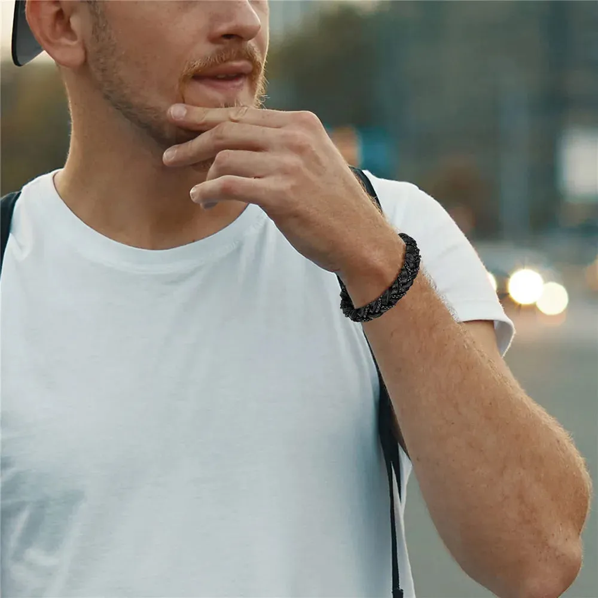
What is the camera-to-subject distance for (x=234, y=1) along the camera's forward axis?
192cm

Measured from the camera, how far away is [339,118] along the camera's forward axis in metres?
61.2

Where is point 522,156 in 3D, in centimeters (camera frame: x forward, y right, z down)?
(5753, 1253, -797)

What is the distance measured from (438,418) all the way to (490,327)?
295mm

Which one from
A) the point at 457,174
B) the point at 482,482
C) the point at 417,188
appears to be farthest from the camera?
the point at 457,174

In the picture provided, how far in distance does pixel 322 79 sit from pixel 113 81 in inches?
2363

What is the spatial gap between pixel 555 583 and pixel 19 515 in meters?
0.97

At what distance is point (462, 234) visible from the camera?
2.04m

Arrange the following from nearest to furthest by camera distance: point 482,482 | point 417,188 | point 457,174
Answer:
point 482,482, point 417,188, point 457,174

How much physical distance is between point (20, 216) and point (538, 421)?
1129mm

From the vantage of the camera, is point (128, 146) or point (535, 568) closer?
point (535, 568)

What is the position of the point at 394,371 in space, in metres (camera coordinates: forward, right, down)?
(1.73, 0.16, 0.12)

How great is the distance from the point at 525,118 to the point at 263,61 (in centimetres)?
5825

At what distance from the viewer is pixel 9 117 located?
51312mm

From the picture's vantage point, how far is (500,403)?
1.75 m

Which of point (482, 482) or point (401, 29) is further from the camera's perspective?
point (401, 29)

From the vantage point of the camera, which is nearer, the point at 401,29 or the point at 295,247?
the point at 295,247

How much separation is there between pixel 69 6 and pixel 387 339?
992 mm

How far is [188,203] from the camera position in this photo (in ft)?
6.90

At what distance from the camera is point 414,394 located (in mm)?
1722

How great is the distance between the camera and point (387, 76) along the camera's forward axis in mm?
60031

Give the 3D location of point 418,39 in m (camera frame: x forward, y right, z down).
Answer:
(58.44, 6.80, -14.77)

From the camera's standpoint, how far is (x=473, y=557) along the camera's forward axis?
69.2 inches
